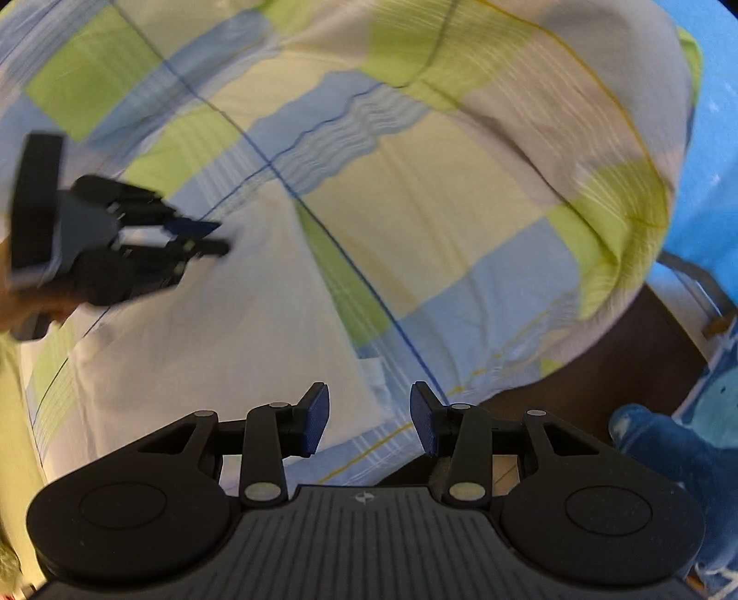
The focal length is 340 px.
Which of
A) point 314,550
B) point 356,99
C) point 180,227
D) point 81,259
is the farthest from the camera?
point 356,99

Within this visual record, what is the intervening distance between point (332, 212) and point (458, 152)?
0.122 m

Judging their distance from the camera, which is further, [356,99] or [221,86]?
[221,86]

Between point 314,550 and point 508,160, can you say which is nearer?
point 314,550

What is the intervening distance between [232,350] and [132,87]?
425mm

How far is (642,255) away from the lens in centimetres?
23.1

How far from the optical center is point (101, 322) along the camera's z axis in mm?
313

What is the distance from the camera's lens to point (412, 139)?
10.99 inches

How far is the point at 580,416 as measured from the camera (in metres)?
0.549

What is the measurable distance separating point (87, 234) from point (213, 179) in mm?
192

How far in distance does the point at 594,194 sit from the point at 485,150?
101 millimetres

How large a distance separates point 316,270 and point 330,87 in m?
0.228

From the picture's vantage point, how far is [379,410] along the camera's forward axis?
23.4 centimetres

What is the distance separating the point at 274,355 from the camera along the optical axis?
257 millimetres

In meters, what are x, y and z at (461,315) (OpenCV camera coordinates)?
(0.067, -0.001, 0.244)

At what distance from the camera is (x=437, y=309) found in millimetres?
247

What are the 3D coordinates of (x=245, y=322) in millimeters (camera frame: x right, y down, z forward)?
(-100, 5, 268)

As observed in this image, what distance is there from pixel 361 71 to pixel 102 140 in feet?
1.249

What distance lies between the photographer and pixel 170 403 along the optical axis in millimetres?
267

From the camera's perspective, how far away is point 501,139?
261mm

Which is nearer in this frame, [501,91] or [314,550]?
[314,550]

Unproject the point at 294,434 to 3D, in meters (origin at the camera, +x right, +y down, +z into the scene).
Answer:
(-0.020, 0.033, 0.090)

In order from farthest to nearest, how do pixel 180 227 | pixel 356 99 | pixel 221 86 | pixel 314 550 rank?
pixel 221 86
pixel 356 99
pixel 180 227
pixel 314 550
